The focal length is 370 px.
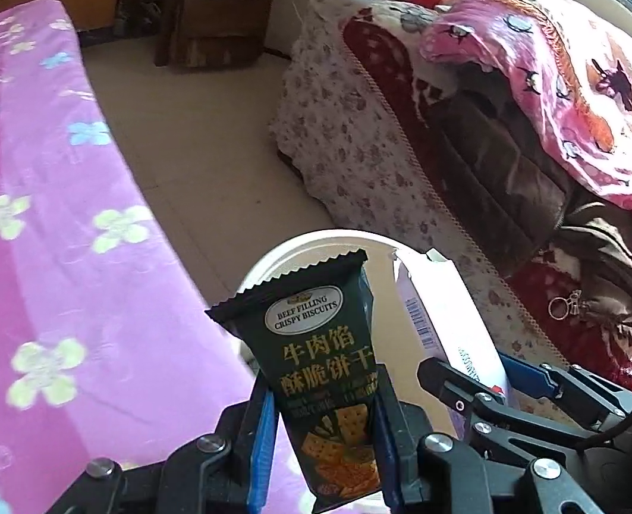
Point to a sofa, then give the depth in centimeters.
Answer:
(379, 129), 65.2 centimeters

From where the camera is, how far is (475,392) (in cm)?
15.1

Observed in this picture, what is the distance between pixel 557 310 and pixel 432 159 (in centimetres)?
30.8

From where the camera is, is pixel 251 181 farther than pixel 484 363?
Yes

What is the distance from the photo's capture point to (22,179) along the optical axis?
0.588 ft

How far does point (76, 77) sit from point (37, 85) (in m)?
0.041

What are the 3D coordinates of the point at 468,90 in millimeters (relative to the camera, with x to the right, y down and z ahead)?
(223, -249, 467)

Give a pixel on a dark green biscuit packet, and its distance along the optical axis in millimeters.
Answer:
[320,367], 101 millimeters

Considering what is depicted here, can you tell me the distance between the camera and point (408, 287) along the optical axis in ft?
0.601

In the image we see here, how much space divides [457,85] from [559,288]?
1.128ft

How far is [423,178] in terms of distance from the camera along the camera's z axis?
593 mm

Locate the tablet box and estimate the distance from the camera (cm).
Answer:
(445,326), 17.8 cm

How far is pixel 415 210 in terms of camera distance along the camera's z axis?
0.647 metres

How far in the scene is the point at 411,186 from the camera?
2.081 feet

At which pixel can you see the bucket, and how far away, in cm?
(278, 260), 31.8 cm

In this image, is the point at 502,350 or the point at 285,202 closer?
the point at 502,350

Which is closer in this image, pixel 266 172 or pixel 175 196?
pixel 175 196

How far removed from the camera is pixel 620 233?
1.401ft

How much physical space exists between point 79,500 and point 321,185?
854 millimetres

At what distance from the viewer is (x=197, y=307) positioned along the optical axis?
17.6 centimetres

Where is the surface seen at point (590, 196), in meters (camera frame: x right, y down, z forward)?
(0.441, -0.107, 0.464)
